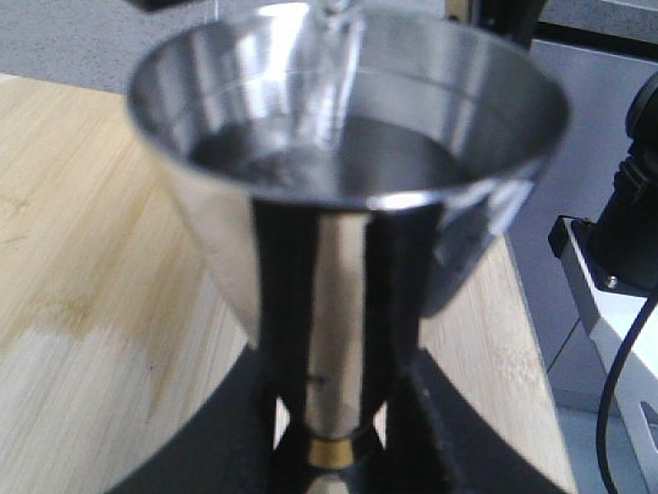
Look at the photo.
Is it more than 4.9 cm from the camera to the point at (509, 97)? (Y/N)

Y

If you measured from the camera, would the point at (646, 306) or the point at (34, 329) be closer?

The point at (34, 329)

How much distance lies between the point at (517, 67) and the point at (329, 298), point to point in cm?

5.0 cm

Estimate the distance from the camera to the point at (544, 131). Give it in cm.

8.2 cm

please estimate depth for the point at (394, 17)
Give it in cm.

9.7 cm

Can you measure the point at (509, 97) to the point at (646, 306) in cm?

37.4 cm

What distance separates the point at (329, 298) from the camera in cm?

6.6 cm

